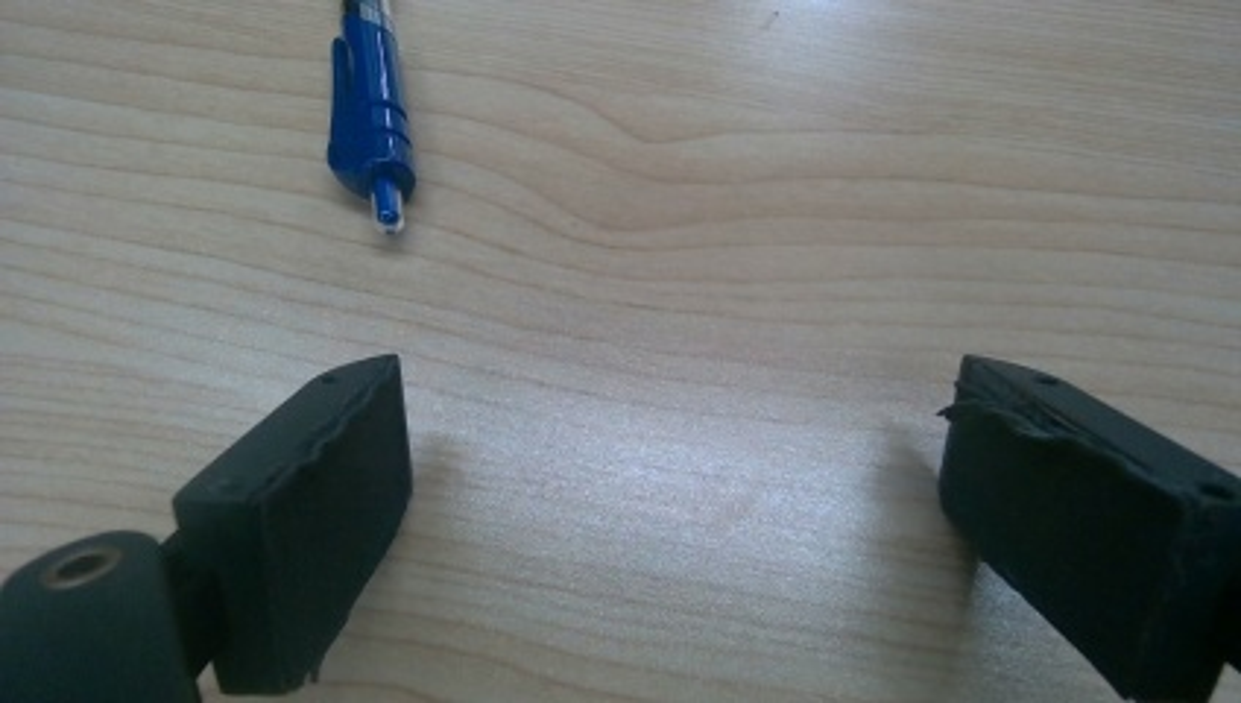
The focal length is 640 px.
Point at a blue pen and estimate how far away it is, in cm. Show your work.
Position in the image: (367, 142)
Opposite edges: (332, 117), (405, 117)
Size in pixels = 405 − 332 = 73 px
True size ≈ 1.5 cm
Distance from the camera = focal length × true size ÷ size in pixels = 640 × 1.5 ÷ 73 = 13.2 cm
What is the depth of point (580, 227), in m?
0.126
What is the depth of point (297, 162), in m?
0.134
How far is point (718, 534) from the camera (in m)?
0.099
